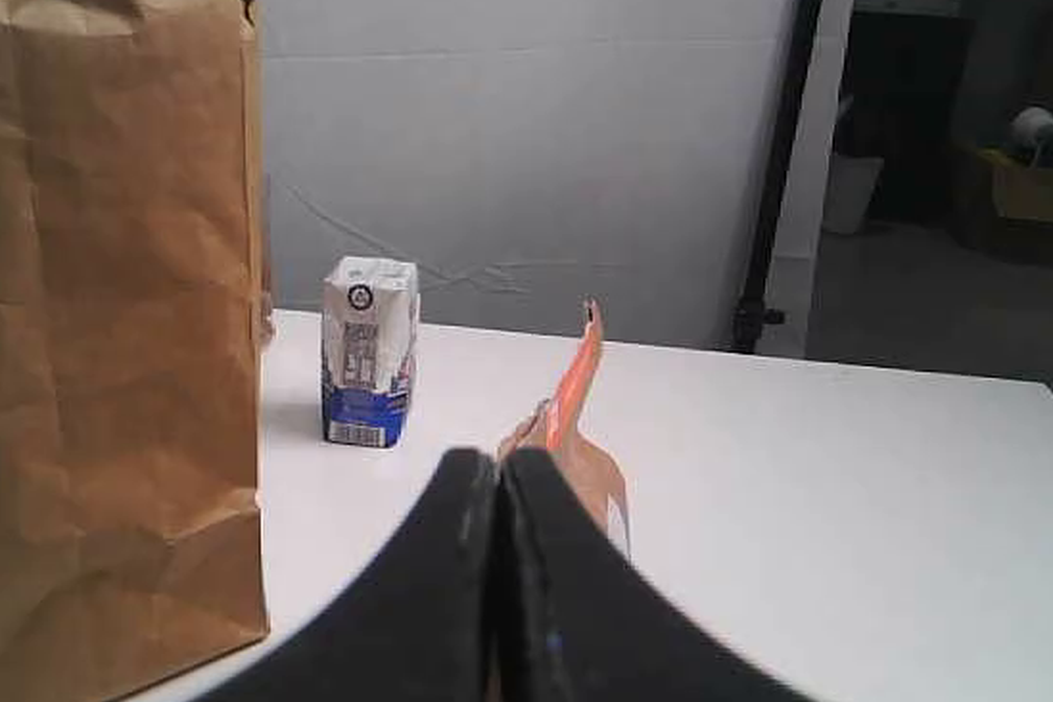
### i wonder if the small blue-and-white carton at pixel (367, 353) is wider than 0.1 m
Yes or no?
No.

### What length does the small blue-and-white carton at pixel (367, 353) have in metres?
0.108

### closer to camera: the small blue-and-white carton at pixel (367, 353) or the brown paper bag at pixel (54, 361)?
brown paper bag

